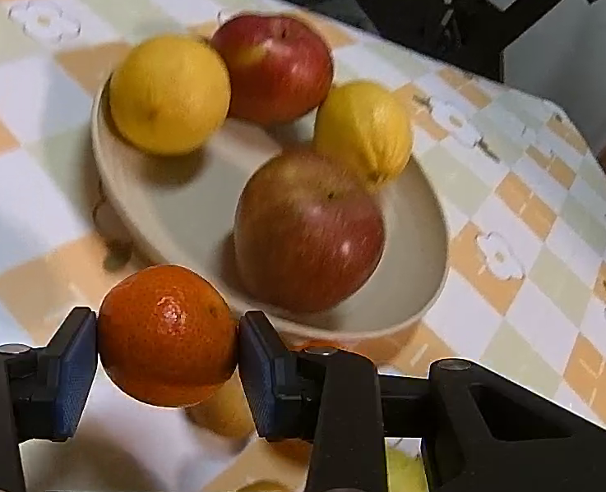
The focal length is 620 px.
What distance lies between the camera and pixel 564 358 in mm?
363

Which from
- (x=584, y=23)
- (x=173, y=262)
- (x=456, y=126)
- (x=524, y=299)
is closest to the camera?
(x=173, y=262)

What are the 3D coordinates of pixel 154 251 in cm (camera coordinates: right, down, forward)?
(-5.6, 0.2, 23.2)

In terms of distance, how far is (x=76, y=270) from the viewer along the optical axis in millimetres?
233

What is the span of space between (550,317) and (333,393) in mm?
328

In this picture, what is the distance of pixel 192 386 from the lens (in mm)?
141

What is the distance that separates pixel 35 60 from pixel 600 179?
0.548m

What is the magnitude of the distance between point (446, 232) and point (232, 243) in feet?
0.396

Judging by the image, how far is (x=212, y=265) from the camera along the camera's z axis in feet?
0.878

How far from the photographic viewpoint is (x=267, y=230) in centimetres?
23.7

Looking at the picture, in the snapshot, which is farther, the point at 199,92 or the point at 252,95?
the point at 252,95

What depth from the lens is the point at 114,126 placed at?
270mm

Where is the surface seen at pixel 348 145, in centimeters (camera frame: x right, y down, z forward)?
(2.4, -5.1, 31.6)

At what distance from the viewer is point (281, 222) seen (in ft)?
0.770

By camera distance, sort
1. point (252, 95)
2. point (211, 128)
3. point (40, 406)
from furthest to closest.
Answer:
point (252, 95)
point (211, 128)
point (40, 406)

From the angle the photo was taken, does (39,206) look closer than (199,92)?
Yes

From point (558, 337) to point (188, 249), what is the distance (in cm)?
25.0

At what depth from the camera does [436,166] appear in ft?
1.394

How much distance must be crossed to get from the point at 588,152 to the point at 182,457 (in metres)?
0.574

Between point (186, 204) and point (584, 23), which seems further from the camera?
point (584, 23)

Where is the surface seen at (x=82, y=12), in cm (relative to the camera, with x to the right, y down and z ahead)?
(-13.2, -14.3, 34.1)

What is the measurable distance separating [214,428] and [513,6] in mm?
1158

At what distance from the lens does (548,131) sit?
600mm
